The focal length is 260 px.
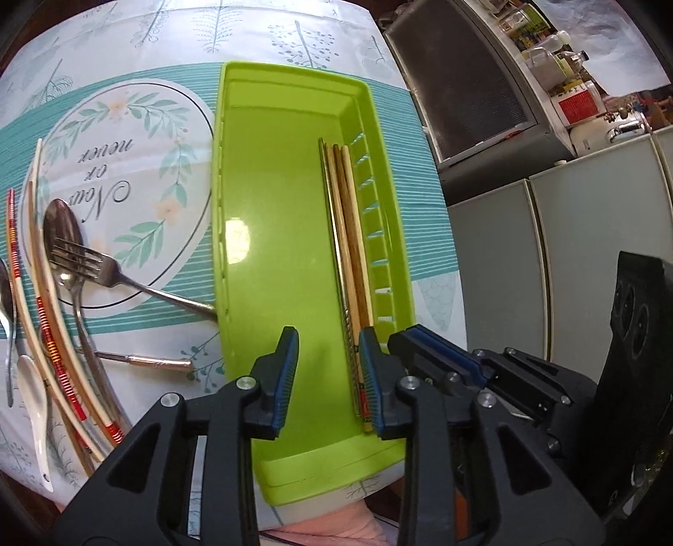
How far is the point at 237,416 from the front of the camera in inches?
2.43

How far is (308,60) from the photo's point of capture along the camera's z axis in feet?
0.698

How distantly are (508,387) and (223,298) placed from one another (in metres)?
0.159

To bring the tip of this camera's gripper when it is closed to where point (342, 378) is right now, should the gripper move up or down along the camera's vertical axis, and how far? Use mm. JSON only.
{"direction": "down", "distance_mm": 51}

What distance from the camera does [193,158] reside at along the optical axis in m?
0.161

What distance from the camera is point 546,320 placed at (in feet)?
1.239

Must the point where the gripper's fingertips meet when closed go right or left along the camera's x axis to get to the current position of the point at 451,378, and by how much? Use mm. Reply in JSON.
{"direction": "right", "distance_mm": 57}

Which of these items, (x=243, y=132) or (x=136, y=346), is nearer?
(x=136, y=346)

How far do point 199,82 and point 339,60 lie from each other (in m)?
0.159

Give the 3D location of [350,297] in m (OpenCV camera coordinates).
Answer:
(0.015, 0.024, 0.186)

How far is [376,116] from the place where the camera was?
0.562ft

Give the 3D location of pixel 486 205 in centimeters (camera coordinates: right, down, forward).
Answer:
(35.5, -13.3, 49.9)

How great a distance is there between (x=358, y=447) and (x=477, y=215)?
1.803 ft

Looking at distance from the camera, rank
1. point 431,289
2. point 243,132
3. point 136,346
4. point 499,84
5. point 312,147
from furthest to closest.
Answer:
point 499,84 > point 431,289 > point 312,147 > point 243,132 > point 136,346

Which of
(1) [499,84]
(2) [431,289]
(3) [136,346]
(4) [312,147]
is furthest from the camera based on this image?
(1) [499,84]

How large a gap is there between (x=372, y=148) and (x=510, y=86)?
1.583 ft

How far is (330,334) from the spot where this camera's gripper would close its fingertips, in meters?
0.054

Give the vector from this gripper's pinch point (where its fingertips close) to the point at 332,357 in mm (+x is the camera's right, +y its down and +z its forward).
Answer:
(2, 33, 50)

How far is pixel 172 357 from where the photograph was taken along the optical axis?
0.460 ft

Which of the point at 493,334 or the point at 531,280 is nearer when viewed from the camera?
the point at 531,280

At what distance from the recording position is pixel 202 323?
152mm

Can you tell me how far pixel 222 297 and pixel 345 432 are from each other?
5.83 inches

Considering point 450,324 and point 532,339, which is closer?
point 450,324

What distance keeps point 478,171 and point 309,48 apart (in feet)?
1.592

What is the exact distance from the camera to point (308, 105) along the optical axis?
0.626 feet

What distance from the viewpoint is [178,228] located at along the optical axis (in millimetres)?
153

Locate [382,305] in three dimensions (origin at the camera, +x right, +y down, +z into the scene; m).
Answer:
(0.038, 0.029, 0.181)
